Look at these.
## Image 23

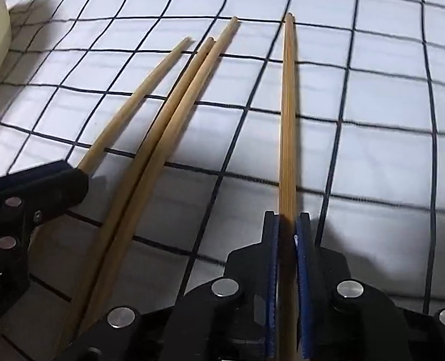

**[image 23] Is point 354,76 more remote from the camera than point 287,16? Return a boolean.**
False

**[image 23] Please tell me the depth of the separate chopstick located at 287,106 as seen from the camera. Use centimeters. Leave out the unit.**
15.9

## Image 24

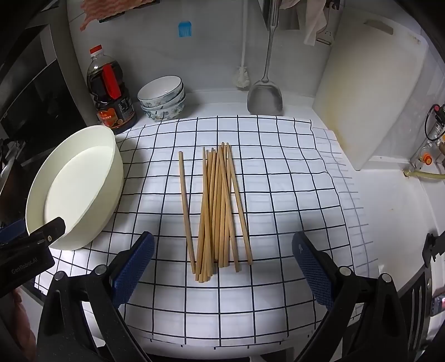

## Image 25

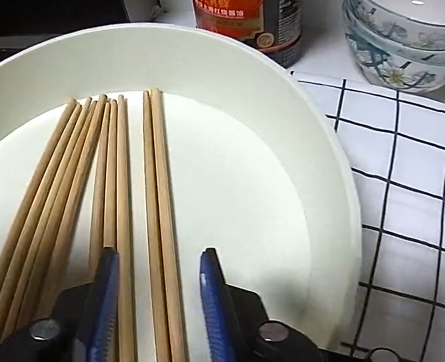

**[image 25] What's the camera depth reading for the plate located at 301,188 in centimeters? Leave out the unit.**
21.4

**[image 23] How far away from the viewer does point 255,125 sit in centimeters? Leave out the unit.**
15.9

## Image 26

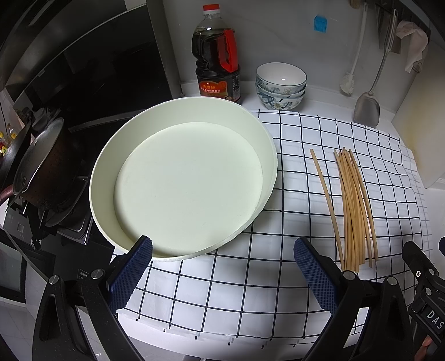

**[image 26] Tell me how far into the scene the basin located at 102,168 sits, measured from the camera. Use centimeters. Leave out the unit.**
26.0

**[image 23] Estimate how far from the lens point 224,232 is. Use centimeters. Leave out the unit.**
13.6

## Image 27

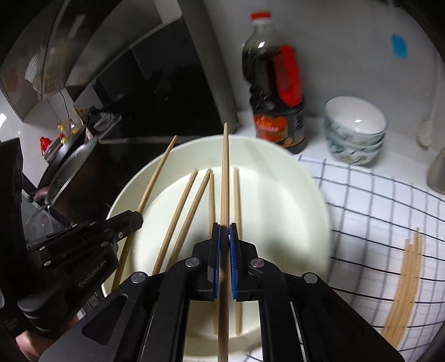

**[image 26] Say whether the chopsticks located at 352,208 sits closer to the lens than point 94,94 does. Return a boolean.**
True

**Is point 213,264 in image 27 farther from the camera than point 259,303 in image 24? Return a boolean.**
False

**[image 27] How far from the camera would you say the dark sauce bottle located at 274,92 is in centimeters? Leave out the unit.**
23.2

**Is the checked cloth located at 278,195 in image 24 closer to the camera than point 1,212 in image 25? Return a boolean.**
False

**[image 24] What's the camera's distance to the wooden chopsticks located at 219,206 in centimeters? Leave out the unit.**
28.3

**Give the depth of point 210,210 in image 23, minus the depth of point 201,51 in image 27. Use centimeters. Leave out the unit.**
-9.2

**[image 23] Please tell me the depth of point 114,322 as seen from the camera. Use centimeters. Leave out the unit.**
7.0

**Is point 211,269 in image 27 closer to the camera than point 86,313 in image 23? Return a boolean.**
True

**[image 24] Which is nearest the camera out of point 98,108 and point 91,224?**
point 91,224

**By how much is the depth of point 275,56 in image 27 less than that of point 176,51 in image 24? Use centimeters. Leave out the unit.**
14.4

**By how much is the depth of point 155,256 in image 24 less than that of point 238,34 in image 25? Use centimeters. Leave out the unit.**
5.0

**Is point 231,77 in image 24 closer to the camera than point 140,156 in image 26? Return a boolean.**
False

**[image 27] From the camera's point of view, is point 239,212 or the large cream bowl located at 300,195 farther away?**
point 239,212

